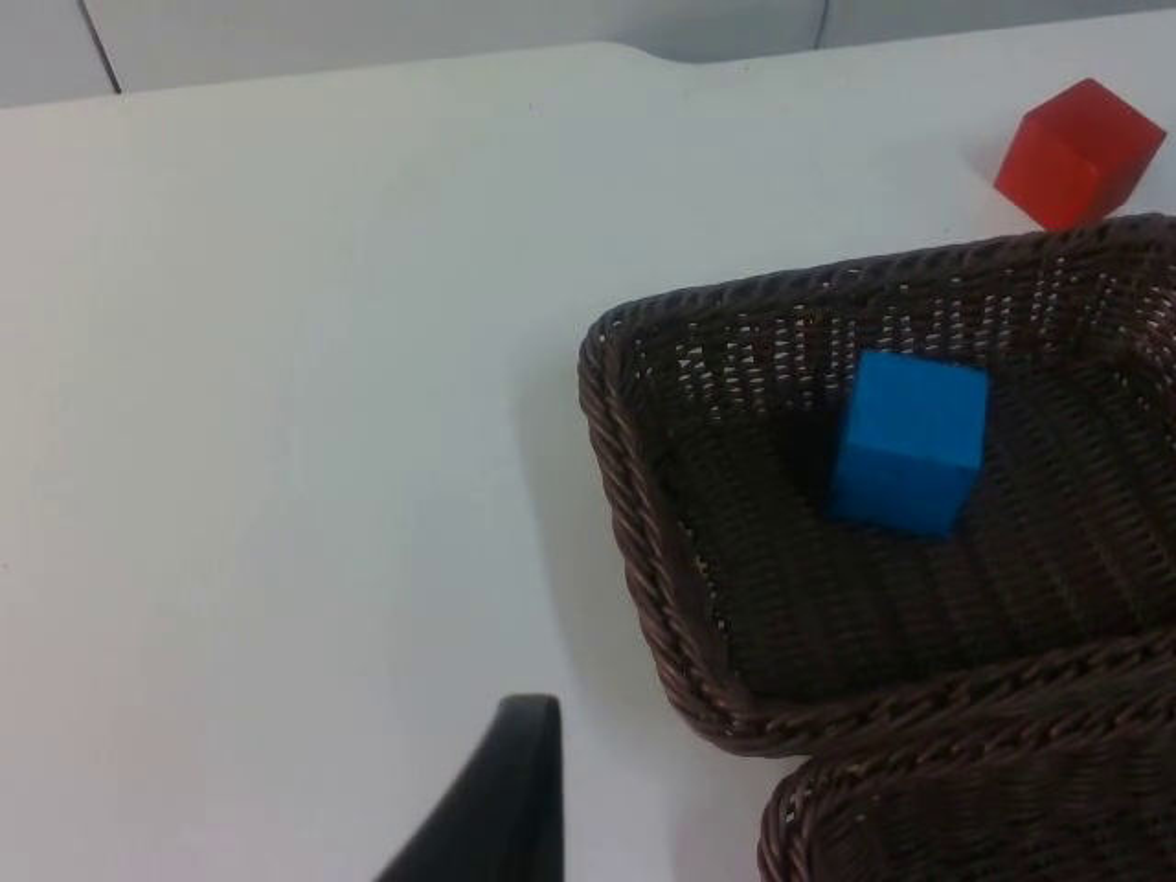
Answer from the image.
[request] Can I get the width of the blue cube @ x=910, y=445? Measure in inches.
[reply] About 2.0 inches.
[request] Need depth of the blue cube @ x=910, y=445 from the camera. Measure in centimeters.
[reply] About 42.4 centimeters.
